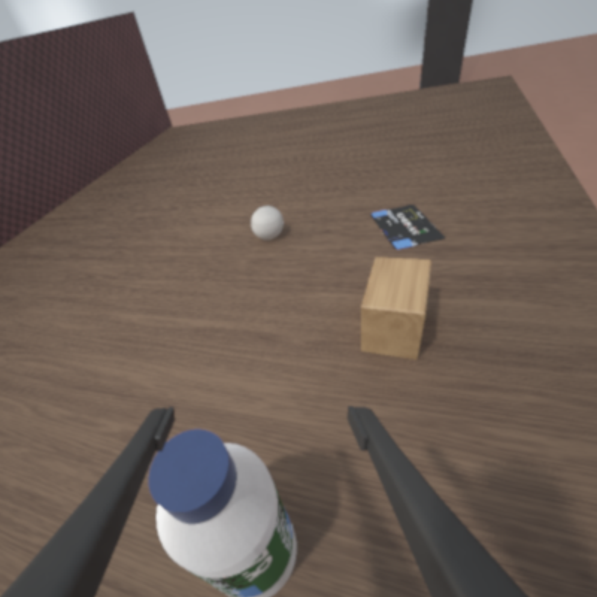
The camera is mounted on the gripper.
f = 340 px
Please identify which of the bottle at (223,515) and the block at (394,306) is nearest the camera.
It's the bottle.
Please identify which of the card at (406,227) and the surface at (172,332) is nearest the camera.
It's the surface at (172,332).
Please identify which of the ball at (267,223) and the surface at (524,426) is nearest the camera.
It's the surface at (524,426).
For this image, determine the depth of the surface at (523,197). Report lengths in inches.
Around 17.1 inches.
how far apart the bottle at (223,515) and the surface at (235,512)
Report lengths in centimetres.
It's about 0.5 centimetres.
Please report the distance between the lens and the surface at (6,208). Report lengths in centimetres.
About 56.3 centimetres.
